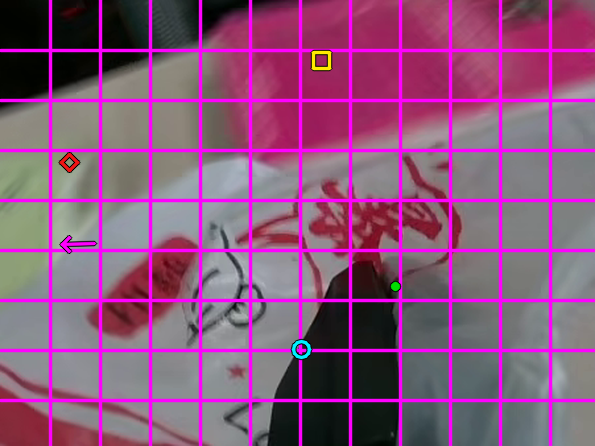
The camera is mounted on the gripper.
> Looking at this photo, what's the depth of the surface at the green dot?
About 8.7 cm from the camera.
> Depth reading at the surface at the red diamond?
The camera is 32.3 cm from the surface at the red diamond.
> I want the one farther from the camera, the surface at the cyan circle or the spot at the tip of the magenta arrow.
The spot at the tip of the magenta arrow is more distant.
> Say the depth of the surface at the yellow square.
31.6 cm.
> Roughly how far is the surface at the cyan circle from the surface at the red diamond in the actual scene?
~28.9 cm
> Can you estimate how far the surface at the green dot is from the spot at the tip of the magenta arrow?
Just about 24.7 cm.
